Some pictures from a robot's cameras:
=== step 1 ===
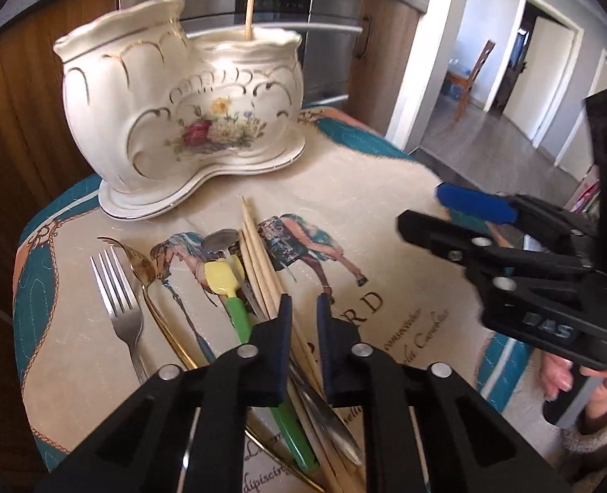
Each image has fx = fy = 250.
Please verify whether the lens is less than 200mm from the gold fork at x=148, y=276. Yes
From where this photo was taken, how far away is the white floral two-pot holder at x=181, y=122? About 124mm
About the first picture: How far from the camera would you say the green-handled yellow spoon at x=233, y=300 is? About 142mm
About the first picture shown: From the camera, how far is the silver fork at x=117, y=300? About 131mm
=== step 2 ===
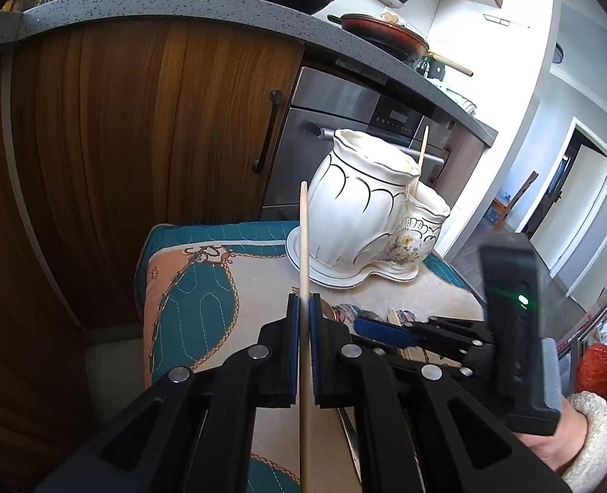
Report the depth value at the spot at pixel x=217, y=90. About 305mm
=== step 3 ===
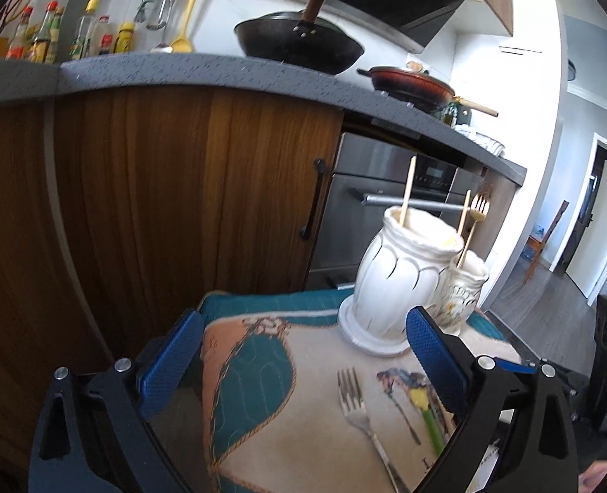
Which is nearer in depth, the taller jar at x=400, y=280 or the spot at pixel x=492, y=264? The taller jar at x=400, y=280
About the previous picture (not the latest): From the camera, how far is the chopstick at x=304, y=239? About 139mm
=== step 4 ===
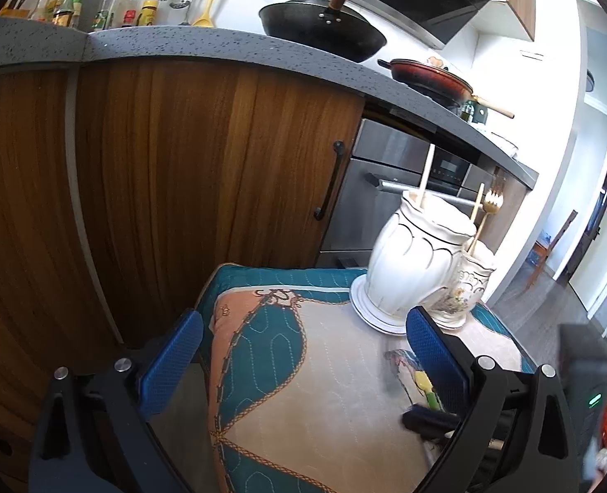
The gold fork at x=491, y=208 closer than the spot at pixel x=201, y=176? Yes
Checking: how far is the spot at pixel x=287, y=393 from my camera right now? About 192mm
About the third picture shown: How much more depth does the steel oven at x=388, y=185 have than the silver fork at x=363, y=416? About 307mm
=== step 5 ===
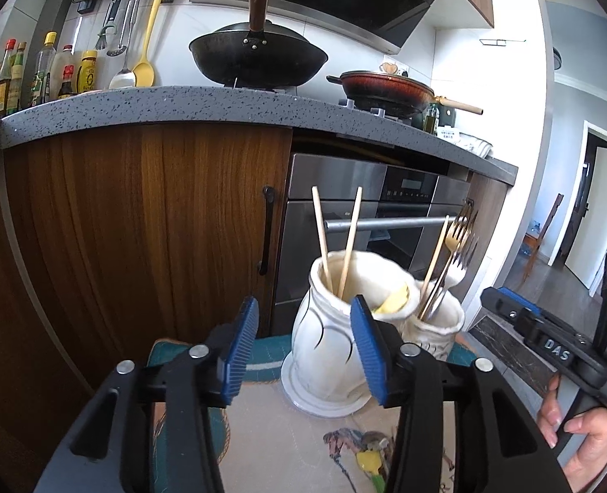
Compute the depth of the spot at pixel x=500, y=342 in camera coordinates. About 1008mm
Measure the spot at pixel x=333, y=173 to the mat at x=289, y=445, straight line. About 390mm
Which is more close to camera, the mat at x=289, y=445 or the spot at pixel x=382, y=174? The mat at x=289, y=445
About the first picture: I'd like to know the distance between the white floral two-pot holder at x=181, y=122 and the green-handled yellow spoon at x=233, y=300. About 110mm
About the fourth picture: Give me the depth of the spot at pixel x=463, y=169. About 563mm
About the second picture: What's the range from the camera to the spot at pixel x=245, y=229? About 302mm
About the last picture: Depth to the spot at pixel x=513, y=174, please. About 778mm
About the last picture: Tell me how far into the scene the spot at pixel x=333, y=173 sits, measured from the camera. About 413mm
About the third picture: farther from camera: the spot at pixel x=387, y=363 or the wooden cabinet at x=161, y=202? The wooden cabinet at x=161, y=202
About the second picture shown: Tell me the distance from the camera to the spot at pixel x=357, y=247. About 225mm
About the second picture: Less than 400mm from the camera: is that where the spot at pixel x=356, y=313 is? Yes
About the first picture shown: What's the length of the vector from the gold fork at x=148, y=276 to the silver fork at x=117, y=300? About 29mm
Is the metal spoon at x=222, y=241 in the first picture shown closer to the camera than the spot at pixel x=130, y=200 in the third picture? Yes
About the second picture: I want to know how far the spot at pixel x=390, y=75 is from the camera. About 393mm
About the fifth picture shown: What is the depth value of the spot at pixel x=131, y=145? About 252mm
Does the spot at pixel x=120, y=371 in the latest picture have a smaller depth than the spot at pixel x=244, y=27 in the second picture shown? Yes
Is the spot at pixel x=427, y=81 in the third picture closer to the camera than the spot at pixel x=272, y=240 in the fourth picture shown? No
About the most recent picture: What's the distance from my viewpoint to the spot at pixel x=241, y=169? About 340mm
